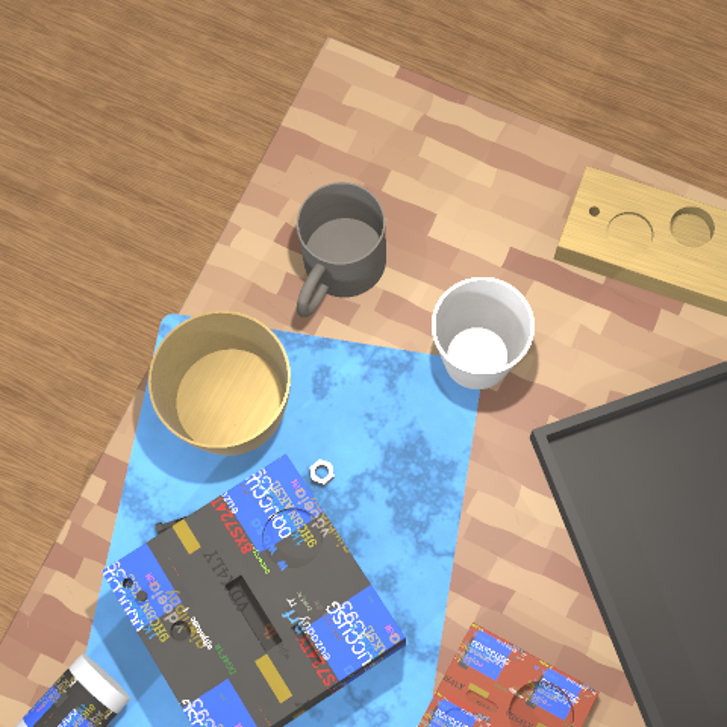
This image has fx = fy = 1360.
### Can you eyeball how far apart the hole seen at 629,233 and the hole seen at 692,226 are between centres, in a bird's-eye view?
about 55 mm

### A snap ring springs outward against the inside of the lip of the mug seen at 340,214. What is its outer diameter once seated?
about 73 mm

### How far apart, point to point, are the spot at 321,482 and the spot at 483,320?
about 202 mm

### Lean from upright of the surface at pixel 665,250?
about 90 deg

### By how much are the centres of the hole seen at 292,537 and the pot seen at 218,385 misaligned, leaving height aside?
about 147 mm

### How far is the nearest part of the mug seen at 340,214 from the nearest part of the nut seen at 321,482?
about 125 mm

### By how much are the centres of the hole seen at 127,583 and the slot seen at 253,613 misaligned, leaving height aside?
about 105 mm

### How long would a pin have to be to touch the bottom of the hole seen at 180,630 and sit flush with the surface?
about 9 mm

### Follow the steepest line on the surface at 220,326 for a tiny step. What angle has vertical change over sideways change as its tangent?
about 83 deg

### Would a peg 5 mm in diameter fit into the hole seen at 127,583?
yes

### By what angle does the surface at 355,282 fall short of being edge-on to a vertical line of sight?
about 0 deg

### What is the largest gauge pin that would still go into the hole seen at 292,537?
about 49 mm

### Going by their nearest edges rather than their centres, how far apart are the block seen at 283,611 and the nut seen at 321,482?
about 10 mm

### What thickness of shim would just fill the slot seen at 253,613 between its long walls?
about 16 mm

